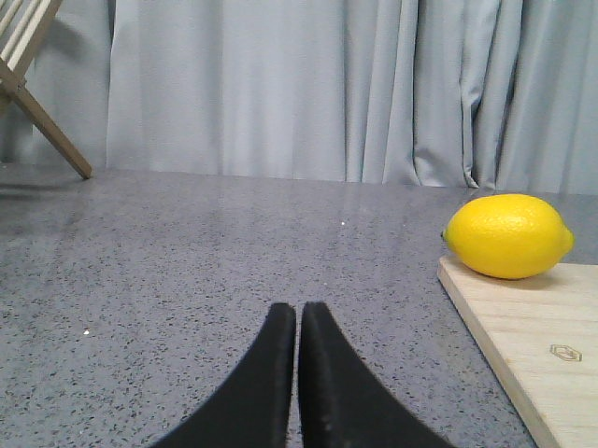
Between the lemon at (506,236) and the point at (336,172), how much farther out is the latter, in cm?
38.7
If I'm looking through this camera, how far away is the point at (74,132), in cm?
70.7
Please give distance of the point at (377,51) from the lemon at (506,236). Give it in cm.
40.5
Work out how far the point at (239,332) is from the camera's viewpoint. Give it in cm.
31.5
